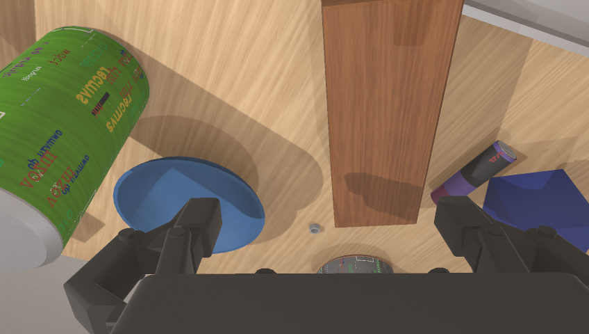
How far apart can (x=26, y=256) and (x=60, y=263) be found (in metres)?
2.603

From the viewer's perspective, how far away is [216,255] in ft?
1.215

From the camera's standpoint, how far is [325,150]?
26.3cm

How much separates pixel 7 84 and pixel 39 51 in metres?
0.032

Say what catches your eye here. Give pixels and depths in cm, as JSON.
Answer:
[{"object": "block", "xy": [384, 102], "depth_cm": 16.2}, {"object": "nut", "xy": [314, 228], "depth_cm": 32.4}, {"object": "bowl", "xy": [178, 183], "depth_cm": 28.6}, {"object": "battery", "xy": [476, 172], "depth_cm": 25.4}, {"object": "can", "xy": [60, 137], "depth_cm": 14.9}]

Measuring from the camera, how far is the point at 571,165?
0.878 feet

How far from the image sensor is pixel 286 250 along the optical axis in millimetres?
360

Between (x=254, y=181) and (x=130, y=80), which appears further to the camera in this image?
(x=254, y=181)

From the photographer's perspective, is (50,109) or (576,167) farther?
(576,167)

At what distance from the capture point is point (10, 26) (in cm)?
20.2

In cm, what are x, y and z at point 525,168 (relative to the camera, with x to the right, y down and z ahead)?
(18.0, 0.1, 27.0)

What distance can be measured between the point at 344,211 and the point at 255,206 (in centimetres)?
8.8

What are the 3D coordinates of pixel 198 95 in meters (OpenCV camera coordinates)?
(-0.064, -0.047, 0.232)

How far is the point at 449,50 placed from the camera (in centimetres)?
14.4

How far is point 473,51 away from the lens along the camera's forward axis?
20.6 cm

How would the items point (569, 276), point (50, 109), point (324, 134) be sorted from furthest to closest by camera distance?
point (324, 134) > point (50, 109) > point (569, 276)

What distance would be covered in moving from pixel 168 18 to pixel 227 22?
1.31 inches

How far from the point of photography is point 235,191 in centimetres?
29.1
